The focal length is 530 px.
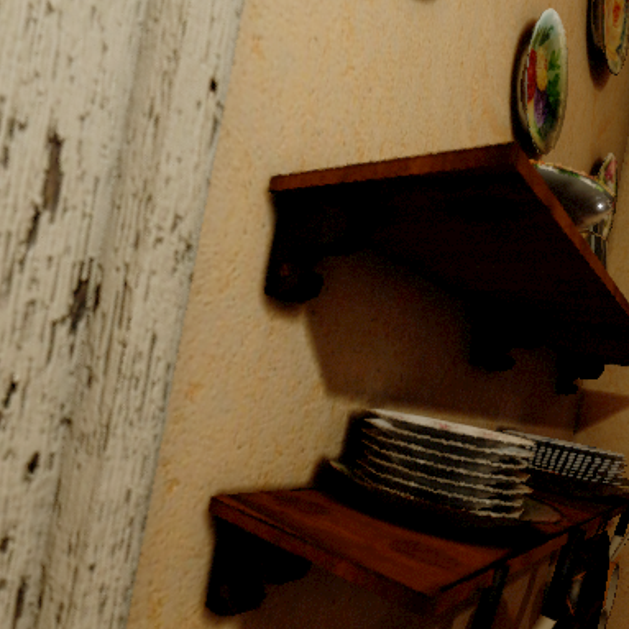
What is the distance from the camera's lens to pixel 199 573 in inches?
23.6

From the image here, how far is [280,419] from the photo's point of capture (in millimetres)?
700

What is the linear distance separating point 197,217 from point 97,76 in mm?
144

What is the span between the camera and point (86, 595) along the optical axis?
415mm

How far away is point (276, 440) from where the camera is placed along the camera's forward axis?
697 mm

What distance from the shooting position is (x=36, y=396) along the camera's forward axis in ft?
1.39

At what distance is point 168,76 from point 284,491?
52 centimetres

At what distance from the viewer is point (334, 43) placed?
0.73m

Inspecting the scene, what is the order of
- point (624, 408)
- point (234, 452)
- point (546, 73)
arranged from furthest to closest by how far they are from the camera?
point (624, 408) > point (546, 73) > point (234, 452)

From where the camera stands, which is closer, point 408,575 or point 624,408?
point 408,575

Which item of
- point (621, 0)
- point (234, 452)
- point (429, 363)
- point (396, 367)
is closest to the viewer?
point (234, 452)

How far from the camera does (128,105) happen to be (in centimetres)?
48

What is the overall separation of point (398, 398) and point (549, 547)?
33cm

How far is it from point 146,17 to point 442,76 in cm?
63

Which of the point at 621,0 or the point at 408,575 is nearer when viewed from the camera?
the point at 408,575

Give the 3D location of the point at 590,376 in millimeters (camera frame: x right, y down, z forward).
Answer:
(866, 211, 1767)

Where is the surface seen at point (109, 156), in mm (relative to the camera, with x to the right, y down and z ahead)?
(-187, -140, 470)

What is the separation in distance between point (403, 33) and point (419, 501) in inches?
27.3

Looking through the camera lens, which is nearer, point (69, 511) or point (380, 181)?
point (69, 511)

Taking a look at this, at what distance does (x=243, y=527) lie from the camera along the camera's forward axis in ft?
1.86

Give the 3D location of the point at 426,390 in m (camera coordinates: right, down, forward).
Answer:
(0.21, 0.15, 1.05)

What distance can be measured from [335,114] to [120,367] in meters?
0.48

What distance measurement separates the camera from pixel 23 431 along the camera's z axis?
42 centimetres
